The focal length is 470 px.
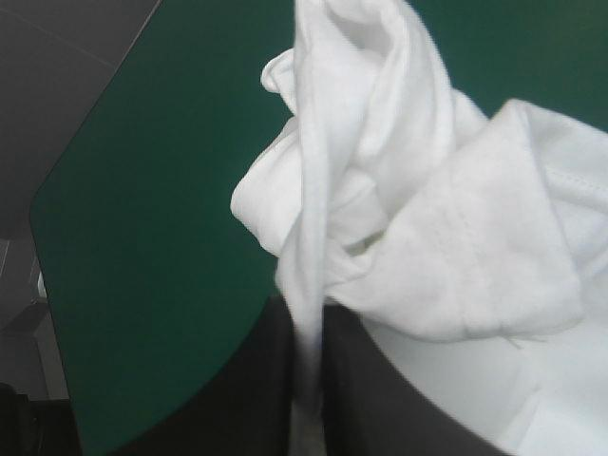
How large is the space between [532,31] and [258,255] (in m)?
0.242

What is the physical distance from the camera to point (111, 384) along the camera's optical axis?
17.85 inches

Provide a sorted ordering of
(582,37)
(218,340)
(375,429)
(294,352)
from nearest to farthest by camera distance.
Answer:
(375,429)
(294,352)
(582,37)
(218,340)

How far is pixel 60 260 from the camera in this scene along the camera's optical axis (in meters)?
0.584

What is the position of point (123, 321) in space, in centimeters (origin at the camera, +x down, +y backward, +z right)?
(11.5, -46.8, -17.8)

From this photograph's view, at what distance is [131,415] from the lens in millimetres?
424

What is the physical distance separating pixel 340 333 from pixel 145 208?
434 mm

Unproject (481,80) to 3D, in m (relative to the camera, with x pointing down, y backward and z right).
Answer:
(-0.078, -0.294, 0.111)

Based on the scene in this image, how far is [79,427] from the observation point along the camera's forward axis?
46.9 cm

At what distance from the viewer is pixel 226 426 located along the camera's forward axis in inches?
2.57

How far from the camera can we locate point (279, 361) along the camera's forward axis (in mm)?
86

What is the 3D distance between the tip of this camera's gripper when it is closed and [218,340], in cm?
27.7

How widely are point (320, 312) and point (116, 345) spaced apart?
0.424 meters

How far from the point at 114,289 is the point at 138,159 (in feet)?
0.476

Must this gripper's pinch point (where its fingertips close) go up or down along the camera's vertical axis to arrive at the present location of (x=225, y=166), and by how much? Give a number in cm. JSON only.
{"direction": "up", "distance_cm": 6.8}

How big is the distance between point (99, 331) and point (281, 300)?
17.48 inches

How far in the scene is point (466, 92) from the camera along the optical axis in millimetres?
298

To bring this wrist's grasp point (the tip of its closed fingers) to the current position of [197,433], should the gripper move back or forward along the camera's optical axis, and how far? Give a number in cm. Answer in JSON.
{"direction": "back", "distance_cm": 5.9}

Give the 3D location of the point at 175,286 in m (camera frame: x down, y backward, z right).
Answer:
(0.074, -0.432, -0.117)

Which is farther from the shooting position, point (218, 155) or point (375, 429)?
point (218, 155)

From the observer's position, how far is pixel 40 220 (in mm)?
649

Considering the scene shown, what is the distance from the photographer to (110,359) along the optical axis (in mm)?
465

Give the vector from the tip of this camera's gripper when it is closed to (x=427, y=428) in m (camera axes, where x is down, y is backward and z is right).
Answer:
(-0.001, 0.057, 0.016)

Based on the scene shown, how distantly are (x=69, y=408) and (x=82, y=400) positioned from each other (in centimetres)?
4.6

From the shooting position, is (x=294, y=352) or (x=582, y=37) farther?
(x=582, y=37)

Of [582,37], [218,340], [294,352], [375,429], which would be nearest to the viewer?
[375,429]

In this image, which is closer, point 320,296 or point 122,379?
point 320,296
